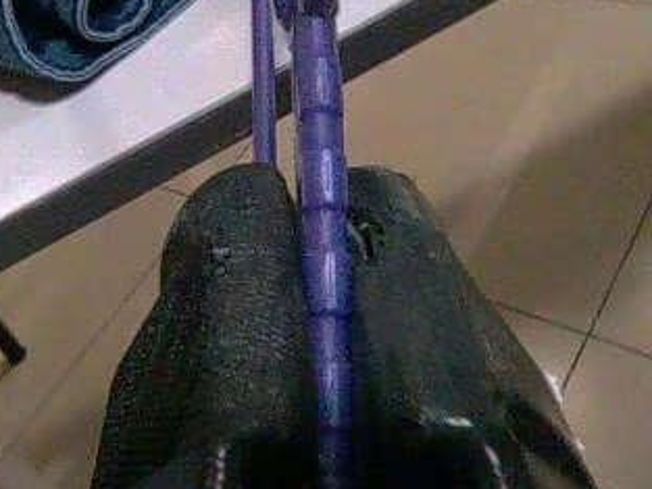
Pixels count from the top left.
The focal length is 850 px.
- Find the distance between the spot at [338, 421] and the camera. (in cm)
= 6.8
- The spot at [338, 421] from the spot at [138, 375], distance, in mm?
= 16
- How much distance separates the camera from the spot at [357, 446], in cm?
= 6.6
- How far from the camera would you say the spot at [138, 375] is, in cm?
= 6.6
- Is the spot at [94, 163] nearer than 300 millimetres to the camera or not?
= yes
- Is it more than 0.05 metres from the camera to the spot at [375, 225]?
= yes
